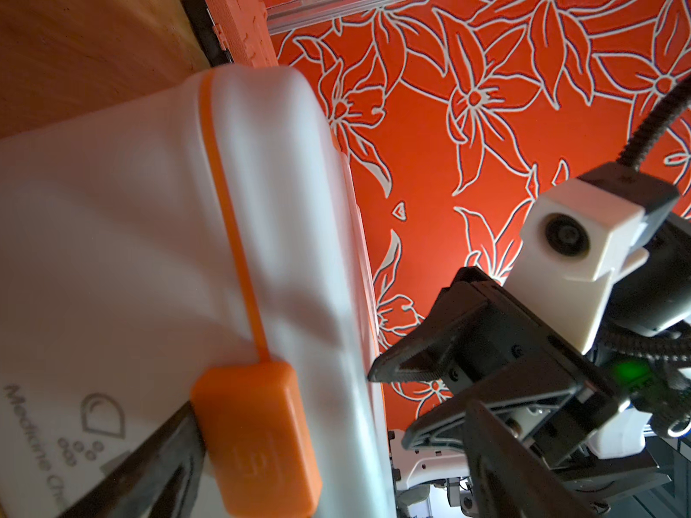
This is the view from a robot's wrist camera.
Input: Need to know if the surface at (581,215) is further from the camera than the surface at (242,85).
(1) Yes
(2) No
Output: 1
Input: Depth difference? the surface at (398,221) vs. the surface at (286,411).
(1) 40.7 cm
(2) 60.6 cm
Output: 2
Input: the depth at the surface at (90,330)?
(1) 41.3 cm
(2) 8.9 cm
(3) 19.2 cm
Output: 2
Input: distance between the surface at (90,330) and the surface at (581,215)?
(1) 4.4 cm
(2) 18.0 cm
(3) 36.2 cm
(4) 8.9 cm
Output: 2
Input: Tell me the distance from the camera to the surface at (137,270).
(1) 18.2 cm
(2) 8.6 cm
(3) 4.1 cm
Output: 2
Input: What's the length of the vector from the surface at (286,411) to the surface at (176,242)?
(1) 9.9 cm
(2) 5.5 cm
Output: 2
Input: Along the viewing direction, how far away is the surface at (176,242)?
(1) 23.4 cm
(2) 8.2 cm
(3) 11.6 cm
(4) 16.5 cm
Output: 2
